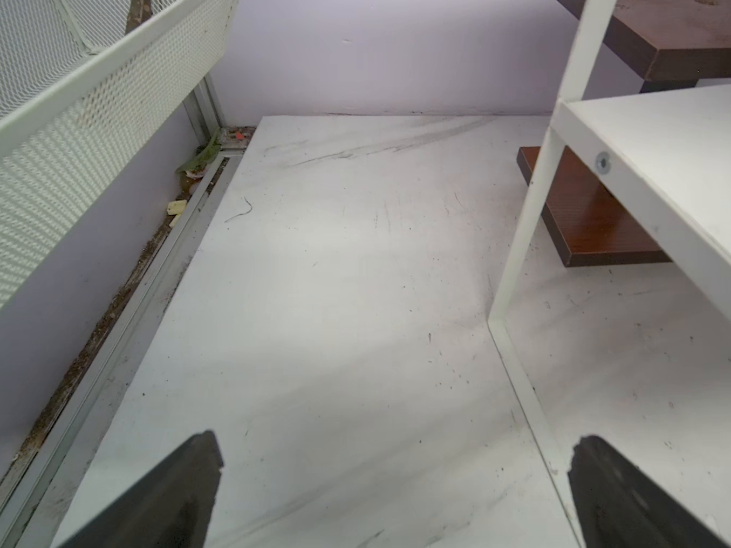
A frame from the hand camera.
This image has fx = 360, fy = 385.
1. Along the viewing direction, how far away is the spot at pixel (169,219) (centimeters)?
43.0 centimeters
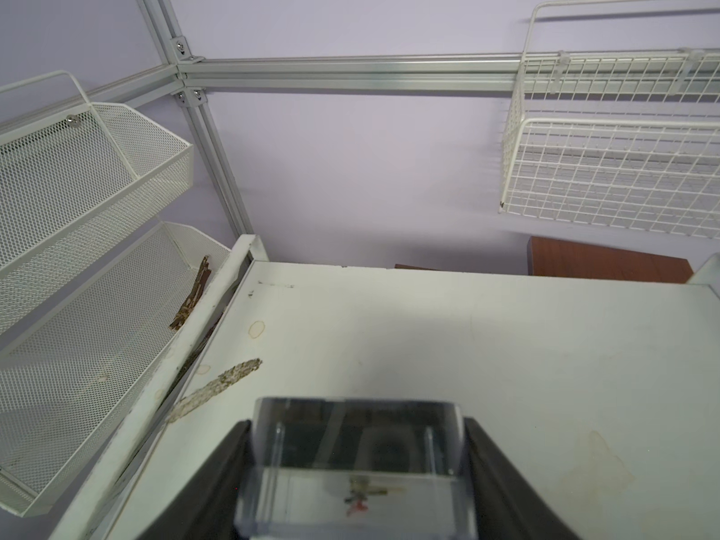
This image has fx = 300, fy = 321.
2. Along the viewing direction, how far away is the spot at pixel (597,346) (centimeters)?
16.2 centimeters
